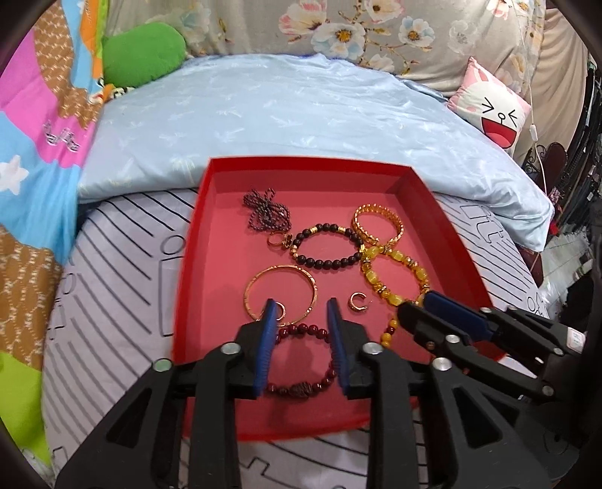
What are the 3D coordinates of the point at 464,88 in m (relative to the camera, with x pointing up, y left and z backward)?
(0.675, -0.705, -0.639)

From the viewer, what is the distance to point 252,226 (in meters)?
0.223

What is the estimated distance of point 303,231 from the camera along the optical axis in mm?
225

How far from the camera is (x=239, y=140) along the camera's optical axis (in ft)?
0.885

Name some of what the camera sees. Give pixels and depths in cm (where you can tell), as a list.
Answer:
- thin gold bangle [280,289]
- dark red bead bracelet [301,361]
- black bead bracelet [325,246]
- light blue quilt [294,109]: 35.2 cm
- dark bead chain [267,212]
- striped sheet [124,271]: 17.8 cm

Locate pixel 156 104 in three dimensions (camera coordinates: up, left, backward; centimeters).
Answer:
(29.4, 30.2, -34.7)

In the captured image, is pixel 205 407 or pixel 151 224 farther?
pixel 151 224

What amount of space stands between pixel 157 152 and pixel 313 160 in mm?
195

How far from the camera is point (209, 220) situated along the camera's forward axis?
0.710 feet

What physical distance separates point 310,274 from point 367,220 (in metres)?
0.098

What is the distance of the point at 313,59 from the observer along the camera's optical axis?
67.1 centimetres

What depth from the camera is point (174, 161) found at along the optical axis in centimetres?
22.3

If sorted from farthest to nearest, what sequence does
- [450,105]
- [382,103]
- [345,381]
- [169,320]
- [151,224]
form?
[450,105], [382,103], [151,224], [169,320], [345,381]

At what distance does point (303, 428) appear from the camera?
0.122 metres

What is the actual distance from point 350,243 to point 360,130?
21.5 centimetres

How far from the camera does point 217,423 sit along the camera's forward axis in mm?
41

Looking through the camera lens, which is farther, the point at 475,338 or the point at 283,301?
the point at 283,301

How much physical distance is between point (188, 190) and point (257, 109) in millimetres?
194
